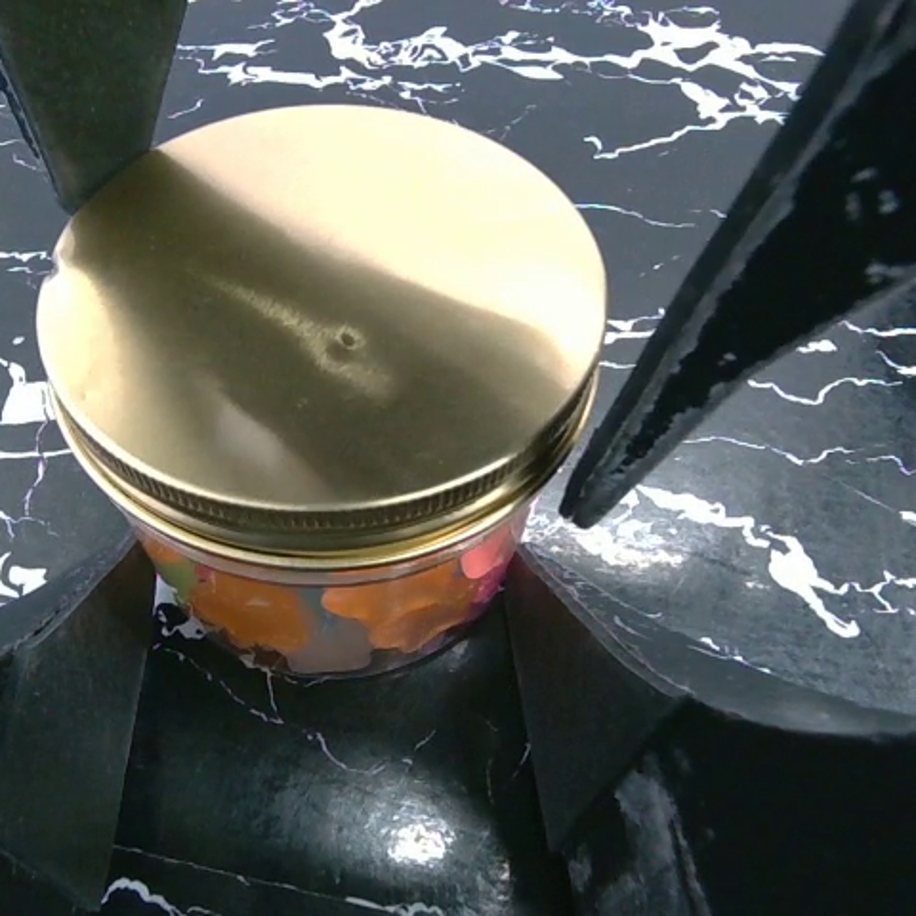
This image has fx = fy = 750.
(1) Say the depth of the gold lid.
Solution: ~9.9 cm
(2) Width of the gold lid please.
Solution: ~7.5 cm
